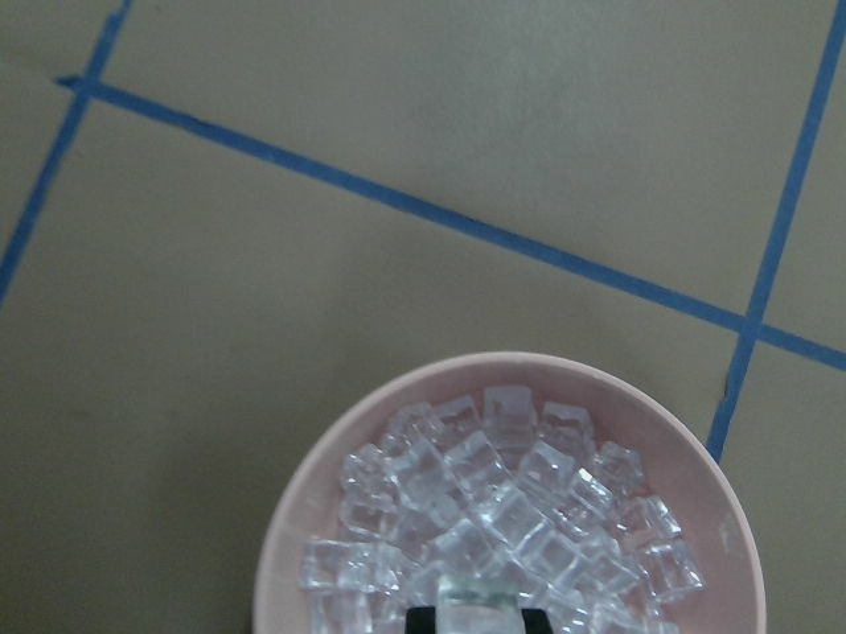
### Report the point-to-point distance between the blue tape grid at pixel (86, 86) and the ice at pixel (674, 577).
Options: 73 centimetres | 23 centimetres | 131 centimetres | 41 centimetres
41 centimetres

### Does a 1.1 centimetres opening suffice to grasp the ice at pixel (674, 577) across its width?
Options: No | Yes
No

